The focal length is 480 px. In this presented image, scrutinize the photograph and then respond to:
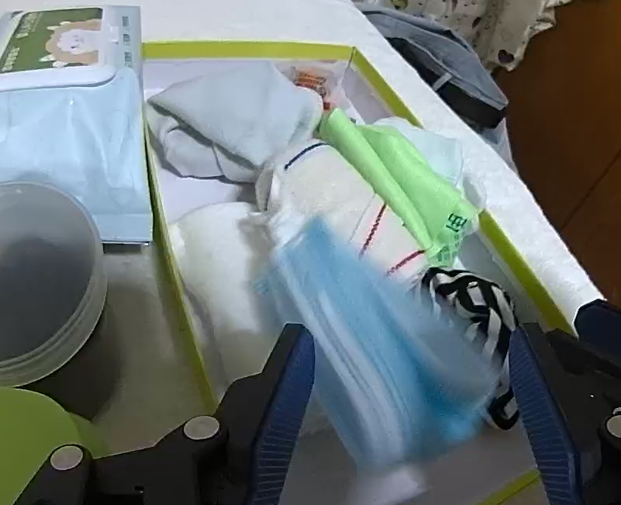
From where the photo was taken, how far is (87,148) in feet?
0.56

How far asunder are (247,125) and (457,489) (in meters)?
0.18

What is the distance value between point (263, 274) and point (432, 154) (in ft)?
0.34

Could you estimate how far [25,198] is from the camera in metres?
0.14

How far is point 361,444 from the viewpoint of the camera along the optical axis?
131 millimetres

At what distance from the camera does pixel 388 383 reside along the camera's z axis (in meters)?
0.14

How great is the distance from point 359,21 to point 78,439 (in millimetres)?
438

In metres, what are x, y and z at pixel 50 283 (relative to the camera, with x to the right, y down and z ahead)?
(-0.079, 0.011, 0.128)

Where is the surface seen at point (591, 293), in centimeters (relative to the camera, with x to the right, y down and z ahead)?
(17.3, 2.9, 26.1)

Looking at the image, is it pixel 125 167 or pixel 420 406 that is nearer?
pixel 420 406

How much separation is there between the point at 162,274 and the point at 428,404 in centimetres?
12.6

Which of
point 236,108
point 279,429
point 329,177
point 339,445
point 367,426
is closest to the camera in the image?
point 279,429

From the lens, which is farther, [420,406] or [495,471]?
[495,471]

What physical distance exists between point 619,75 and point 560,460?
38.25 inches

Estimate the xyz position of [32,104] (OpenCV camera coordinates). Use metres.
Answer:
(-0.112, -0.053, 0.158)

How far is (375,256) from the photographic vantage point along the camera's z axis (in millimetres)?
171

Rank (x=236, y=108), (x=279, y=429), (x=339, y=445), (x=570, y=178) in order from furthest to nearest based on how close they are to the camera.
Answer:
1. (x=570, y=178)
2. (x=236, y=108)
3. (x=339, y=445)
4. (x=279, y=429)

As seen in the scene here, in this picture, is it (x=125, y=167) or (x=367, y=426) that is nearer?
(x=367, y=426)

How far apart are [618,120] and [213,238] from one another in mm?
920

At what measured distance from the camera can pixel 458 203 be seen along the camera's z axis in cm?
20.9

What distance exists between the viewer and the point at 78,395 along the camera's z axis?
15.9 cm

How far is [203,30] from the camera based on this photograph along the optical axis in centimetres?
34.4

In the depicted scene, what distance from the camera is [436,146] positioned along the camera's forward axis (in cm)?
22.6
